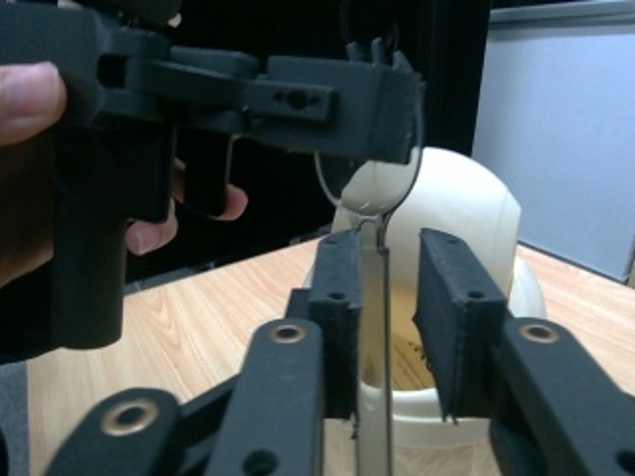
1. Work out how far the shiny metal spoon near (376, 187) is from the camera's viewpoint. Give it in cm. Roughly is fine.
11 cm
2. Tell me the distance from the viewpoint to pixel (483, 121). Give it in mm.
1784 mm
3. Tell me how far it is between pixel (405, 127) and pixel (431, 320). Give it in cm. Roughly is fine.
5 cm
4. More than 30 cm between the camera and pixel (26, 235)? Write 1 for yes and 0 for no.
0
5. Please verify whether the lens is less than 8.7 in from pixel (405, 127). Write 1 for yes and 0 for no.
1
